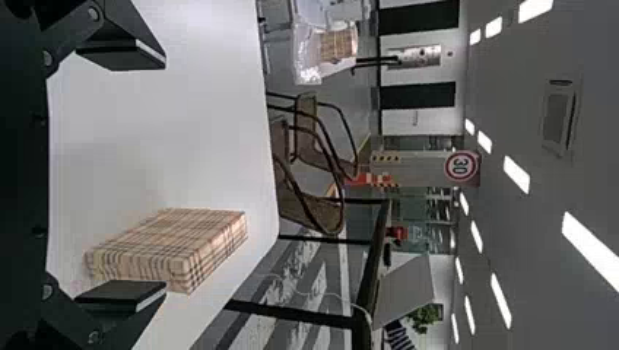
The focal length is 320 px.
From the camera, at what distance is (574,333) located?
326.3 cm

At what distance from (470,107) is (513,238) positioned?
15.608 ft

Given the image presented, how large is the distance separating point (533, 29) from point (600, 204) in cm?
282.0

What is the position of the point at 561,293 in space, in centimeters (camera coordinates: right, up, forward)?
(276.2, -135.0, 351.7)

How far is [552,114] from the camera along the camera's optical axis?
366.9 cm

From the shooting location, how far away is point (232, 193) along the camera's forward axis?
511mm

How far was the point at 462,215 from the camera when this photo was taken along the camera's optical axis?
9.953 meters

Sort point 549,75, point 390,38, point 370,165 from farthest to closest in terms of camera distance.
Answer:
point 390,38, point 370,165, point 549,75

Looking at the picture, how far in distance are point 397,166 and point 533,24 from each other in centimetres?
422.8

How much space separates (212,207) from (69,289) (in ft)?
0.685

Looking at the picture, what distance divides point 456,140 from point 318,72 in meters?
9.583

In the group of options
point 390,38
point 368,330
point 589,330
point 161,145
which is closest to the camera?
point 161,145

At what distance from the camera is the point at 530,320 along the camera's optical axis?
4.395 meters

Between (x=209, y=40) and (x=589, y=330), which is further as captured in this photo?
(x=589, y=330)

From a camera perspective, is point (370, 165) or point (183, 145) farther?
point (370, 165)

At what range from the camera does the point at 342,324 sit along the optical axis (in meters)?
1.041

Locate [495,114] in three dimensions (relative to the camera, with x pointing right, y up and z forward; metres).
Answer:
(3.577, 1.169, 6.222)

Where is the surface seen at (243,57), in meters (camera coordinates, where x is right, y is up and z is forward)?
(-0.123, 0.200, 0.544)

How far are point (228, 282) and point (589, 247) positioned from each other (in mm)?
3661

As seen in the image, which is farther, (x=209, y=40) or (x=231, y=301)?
(x=231, y=301)

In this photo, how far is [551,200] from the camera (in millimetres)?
3783

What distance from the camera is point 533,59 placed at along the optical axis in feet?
14.255

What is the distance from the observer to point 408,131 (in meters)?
10.308
